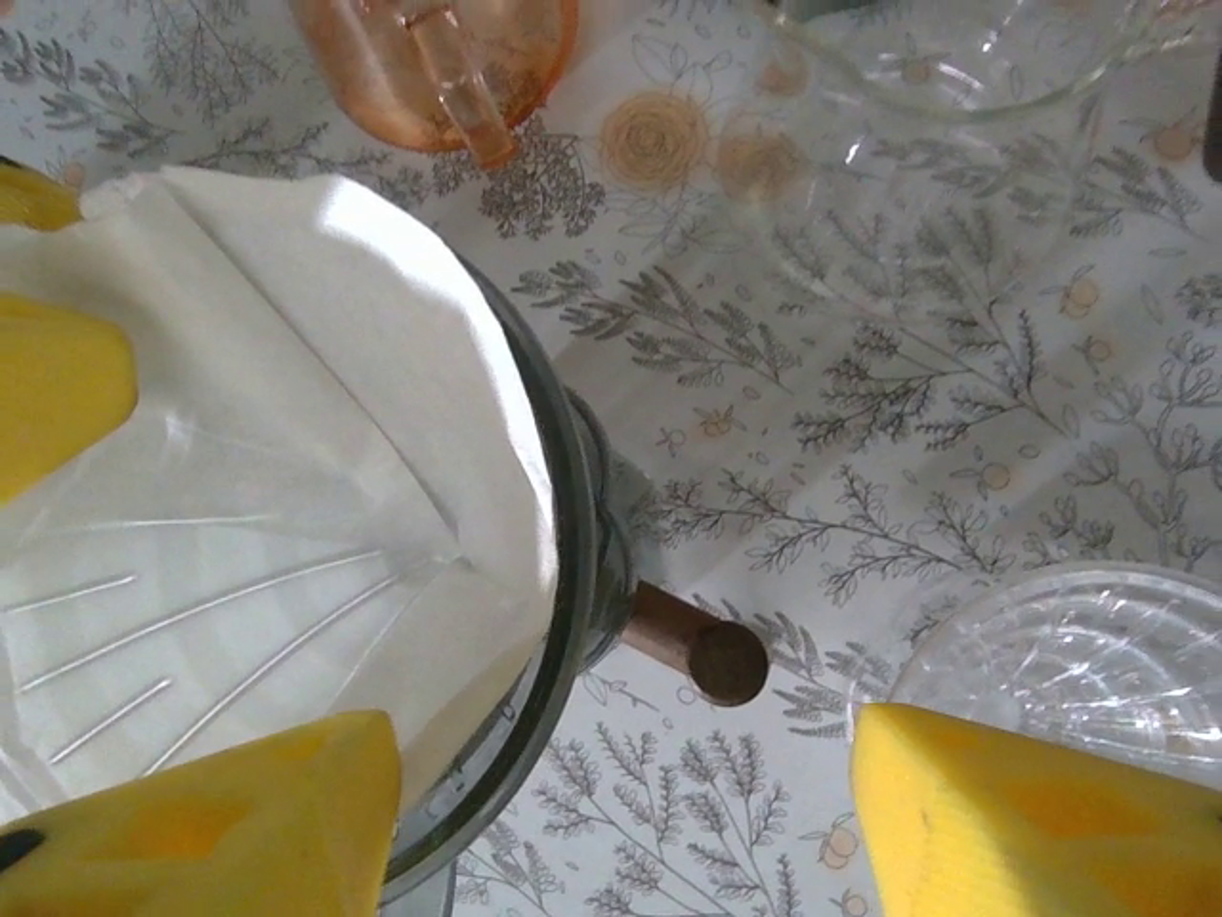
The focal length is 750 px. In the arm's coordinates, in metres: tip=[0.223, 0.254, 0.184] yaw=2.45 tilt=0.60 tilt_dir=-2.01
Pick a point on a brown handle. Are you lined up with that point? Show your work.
Brown handle: pixel (718, 654)
Going straight down, the gripper lands at: (680, 661)
Gap right in the picture: about 0.009 m
Gap up in the picture: about 0.002 m
Picture right, in the arm's axes = (cos(yaw), sin(yaw)) = (cos(2.45), sin(2.45)) = (-0.770, 0.638)
Picture up, in the arm's axes = (-sin(yaw), cos(yaw)) = (-0.638, -0.770)
Move = gap right * picture right + gap up * picture up = 0.009 * (-0.770, 0.638) + 0.002 * (-0.638, -0.770) = (-0.008, 0.004) m
Goal = tip + move = (0.223, 0.254) + (-0.008, 0.004) = (0.215, 0.258) m
Distance to move = sqrt((-0.008)^2 + 0.004^2) = 0.009 m
Lined up (within 0.02 m)? 0.009 < 0.02, so yes
